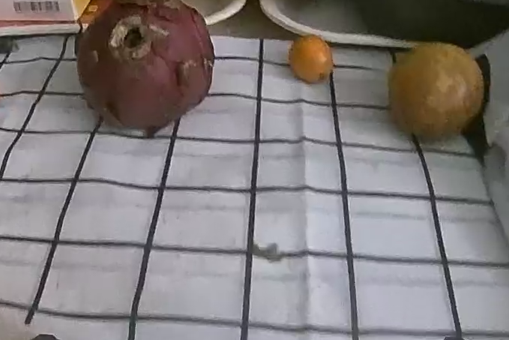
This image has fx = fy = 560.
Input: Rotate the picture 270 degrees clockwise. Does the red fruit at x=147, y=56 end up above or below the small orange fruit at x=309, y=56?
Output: Below
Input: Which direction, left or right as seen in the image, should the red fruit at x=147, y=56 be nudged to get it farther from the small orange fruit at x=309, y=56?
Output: Left
